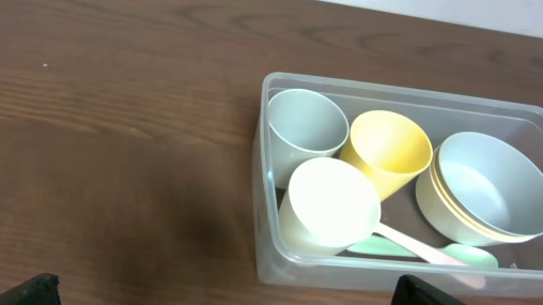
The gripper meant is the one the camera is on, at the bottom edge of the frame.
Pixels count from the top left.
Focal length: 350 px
lateral correction for the container @ (524, 125) = Right 31.9 cm.
